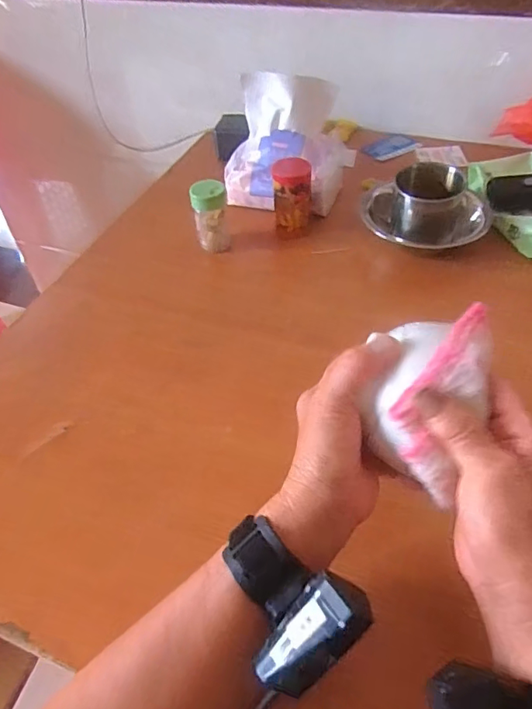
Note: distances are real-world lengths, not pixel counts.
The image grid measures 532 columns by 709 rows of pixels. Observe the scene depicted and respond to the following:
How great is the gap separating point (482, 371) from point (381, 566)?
17.5cm

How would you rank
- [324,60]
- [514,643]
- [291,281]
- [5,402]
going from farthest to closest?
1. [324,60]
2. [291,281]
3. [5,402]
4. [514,643]

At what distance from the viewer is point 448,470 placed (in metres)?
0.298

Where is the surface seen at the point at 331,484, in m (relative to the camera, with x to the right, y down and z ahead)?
(0.041, 0.081, 0.318)

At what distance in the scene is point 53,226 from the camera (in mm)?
1655

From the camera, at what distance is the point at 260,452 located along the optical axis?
1.529 ft

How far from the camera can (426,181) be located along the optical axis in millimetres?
600

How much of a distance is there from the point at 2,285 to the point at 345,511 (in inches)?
78.23

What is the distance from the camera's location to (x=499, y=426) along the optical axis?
0.964 ft

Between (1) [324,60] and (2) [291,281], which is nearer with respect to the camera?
(2) [291,281]

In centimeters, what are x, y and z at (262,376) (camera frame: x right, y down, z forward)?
(-0.4, 2.3, 51.8)

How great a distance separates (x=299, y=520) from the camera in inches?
12.38

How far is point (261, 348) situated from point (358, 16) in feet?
2.019

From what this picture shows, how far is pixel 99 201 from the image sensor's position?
1.738m

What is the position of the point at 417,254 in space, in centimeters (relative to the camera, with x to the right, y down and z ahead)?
(19.3, -12.8, 64.7)

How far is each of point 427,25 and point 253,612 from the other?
84.6 centimetres

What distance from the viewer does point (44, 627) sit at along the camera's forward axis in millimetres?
367

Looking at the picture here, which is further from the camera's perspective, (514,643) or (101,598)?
(101,598)

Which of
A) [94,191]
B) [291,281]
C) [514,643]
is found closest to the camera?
[514,643]

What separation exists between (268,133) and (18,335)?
41.3 cm

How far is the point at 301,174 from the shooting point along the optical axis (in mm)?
613

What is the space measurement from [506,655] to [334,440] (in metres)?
0.146
